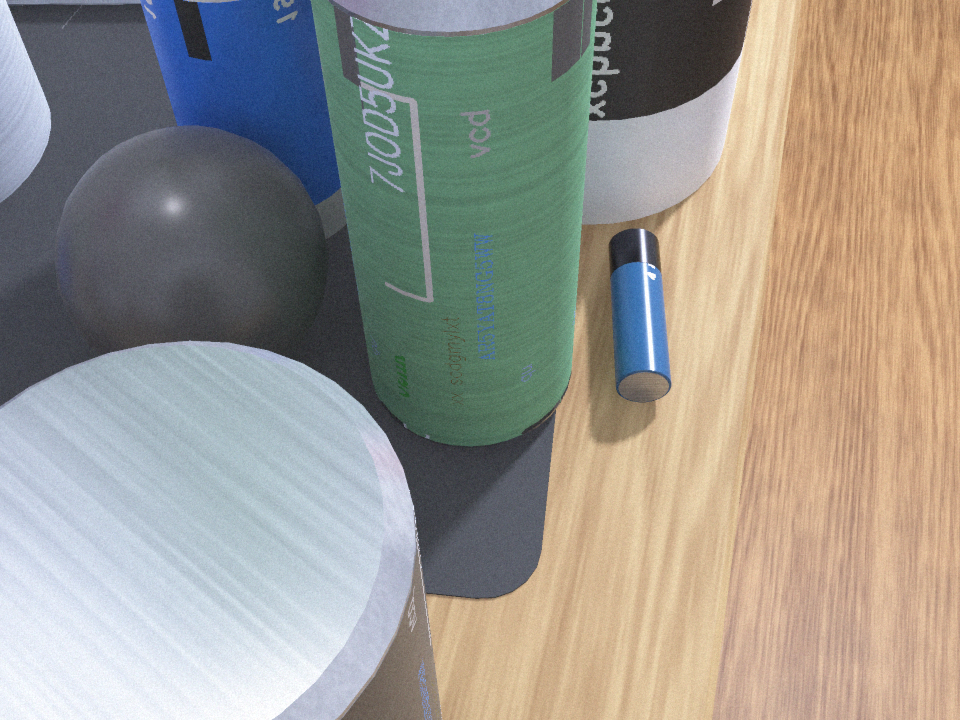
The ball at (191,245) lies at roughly 10.2 inches from the camera.
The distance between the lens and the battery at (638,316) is 11.9 inches.
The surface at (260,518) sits 6.3 inches from the camera.
